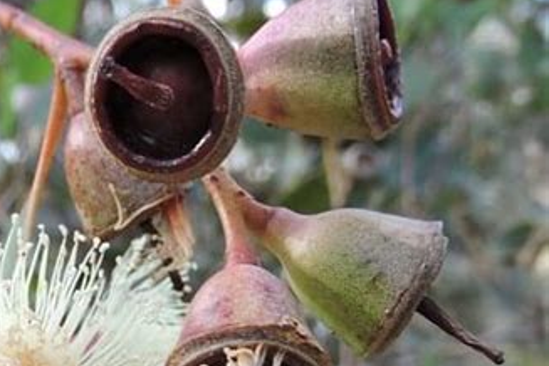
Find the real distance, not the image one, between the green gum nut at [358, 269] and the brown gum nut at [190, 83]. 2 centimetres
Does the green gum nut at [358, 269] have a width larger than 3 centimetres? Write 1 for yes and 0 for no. 0
